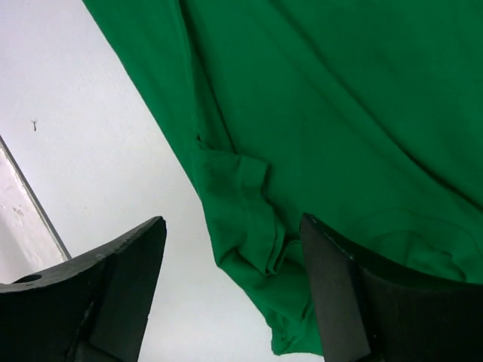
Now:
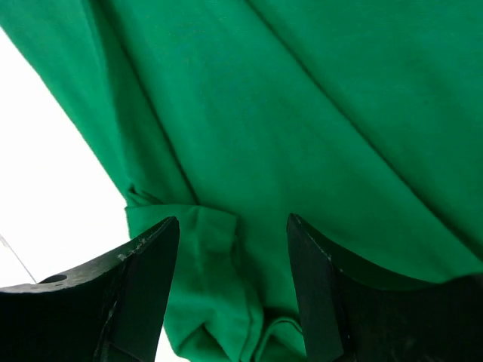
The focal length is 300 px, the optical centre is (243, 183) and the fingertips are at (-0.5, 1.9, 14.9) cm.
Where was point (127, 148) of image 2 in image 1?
[198, 109]
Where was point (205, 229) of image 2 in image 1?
[245, 171]
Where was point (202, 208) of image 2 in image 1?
[243, 156]
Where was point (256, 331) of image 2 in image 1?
[279, 243]
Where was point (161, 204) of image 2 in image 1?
[215, 148]
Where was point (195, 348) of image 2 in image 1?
[232, 261]
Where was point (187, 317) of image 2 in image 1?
[228, 234]
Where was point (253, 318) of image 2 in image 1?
[277, 233]
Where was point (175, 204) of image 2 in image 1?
[225, 149]
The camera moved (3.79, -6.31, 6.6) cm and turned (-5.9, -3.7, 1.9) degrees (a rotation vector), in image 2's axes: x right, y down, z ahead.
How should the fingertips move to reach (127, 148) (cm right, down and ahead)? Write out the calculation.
In image 1: (198, 109)
Lens distortion: small
Corrected for the turn = (198, 109) rotated by (5.9, 3.7, -1.9) degrees = (214, 77)
Parallax in x = 214 - 127 = 87 px
Pixels from centre = 214 - 243 = -29 px
Depth = (focal length * move right - pixels from centre * move ahead) / parallax = (300 * 3.79 - (-29) * 6.6) / 87 = (1137 - (-191.4)) / 87 = 1328.4 / 87 = 15.3 cm
Right of the camera = (x - centre x) * depth / focal length = (127 - 243) * 15.3 / 300 = -5.9 cm
Down from the camera = (y - centre y) * depth / focal length = (148 - 183) * 15.3 / 300 = -1.8 cm
Offset = (right, down, depth) - fingertips = (-5.9, -1.8, 15.3) - (-0.5, 1.9, 14.9) = (-5.4, -3.7, 0.4) cm
Between the fingers? no
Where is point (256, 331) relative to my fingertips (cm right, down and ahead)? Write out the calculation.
In image 1: (279, 243)
Lens distortion: small
Corrected for the turn = (279, 243) rotated by (5.9, 3.7, -1.9) degrees = (300, 210)
Parallax in y = 210 - 331 = -121 px
Pixels from centre = 210 - 183 = 27 px
Depth = (focal length * move down - pixels from centre * move ahead) / parallax = (300 * (-6.31) - 27 * 6.6) / (-121) = (-1893 - 178.2) / (-121) = -2071.2 / (-121) = 17.1 cm
Right of the camera: about 0.8 cm
Down from the camera: about 8.6 cm
Offset = (right, down, depth) - fingertips = (0.8, 8.6, 17.1) - (-0.5, 1.9, 14.9) = (1.3, 6.7, 2.2) cm
Between the fingers? no
